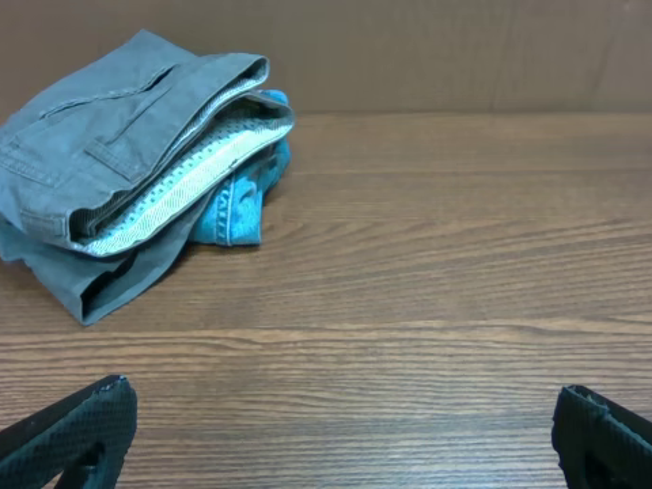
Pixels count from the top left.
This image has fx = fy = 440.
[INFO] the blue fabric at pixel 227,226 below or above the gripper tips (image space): above
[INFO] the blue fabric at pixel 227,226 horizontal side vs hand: left
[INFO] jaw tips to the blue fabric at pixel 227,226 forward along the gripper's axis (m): 0.260
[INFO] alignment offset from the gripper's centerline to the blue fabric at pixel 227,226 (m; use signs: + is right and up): (-0.099, -0.072)
